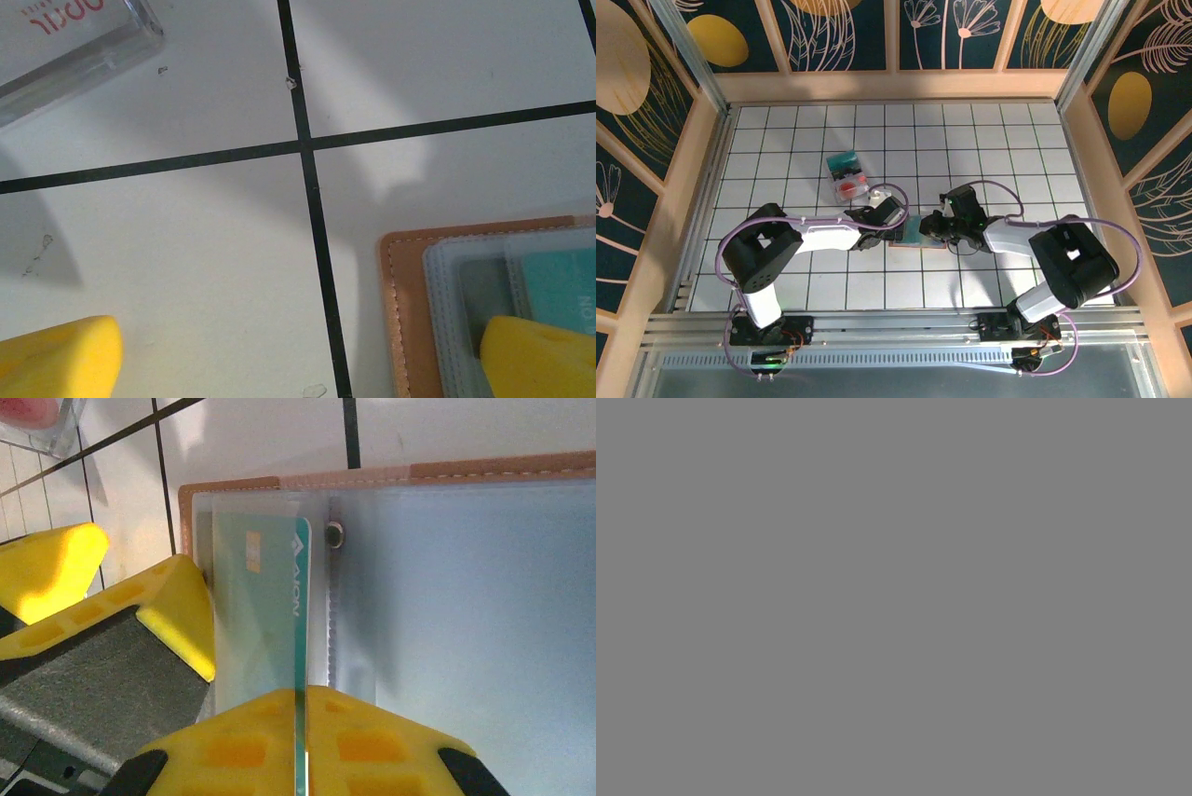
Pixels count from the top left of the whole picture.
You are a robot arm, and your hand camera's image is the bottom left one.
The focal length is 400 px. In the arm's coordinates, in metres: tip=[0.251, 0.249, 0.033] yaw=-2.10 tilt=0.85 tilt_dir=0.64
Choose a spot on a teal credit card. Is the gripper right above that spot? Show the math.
Teal credit card: at (262, 608)
Going straight down, the gripper lands at: (346, 685)
Error right in the image: about -0.017 m
Error up in the image: about 0.020 m
Image right, in the arm's axes = (cos(yaw), sin(yaw)) = (cos(-2.10), sin(-2.10)) = (-0.505, -0.863)
Image up, in the arm's axes = (-sin(yaw), cos(yaw)) = (0.863, -0.505)
Move = error right * image right + error up * image up = -0.017 * (-0.505, -0.863) + 0.020 * (0.863, -0.505) = (0.026, 0.005) m
New position = tip + move = (0.251, 0.249) + (0.026, 0.005) = (0.277, 0.254) m
Distance to move = sqrt(0.026^2 + 0.005^2) = 0.026 m
Lined up (within 0.02 m)? 0.026 >= 0.02, so no
